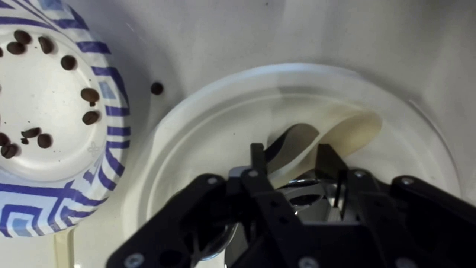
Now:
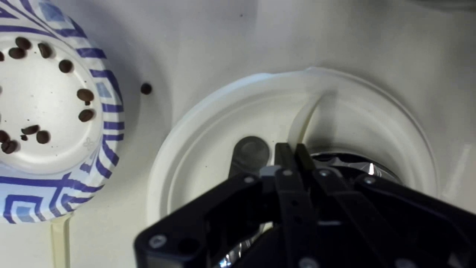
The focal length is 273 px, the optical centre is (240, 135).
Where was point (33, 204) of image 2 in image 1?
[31, 217]
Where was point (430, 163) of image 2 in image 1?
out of view
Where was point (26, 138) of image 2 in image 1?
[26, 142]
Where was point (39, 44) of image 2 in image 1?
[40, 38]
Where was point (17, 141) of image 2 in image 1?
[18, 144]
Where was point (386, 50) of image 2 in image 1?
[440, 44]
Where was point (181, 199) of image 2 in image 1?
hidden
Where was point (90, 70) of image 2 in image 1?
[92, 67]
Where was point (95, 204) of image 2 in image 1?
[101, 215]
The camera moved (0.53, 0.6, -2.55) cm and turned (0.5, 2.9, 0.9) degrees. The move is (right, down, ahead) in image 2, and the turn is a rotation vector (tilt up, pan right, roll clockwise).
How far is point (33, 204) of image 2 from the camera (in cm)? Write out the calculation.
Match in image 1: (31, 217)
Lens distortion: small
With the camera's turn undone = (31, 217) rotated by (-0.5, -2.9, -0.9) degrees = (9, 227)
Parallax in x = 9 − 33 = -24 px
Pixels from centre = 9 − 240 = -231 px
Depth = (focal length × move right − pixels from centre × move ahead) / parallax = (273 × 0.53 − (-231) × (-2.55)) / (-24) = (144.69 − 589.05) / (-24) = -444.36 / (-24) = 18.5 cm
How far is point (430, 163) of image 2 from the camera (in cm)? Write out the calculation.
Match in image 1: out of view, so can't triangulate
Depth by eye ≈ 20.3 cm
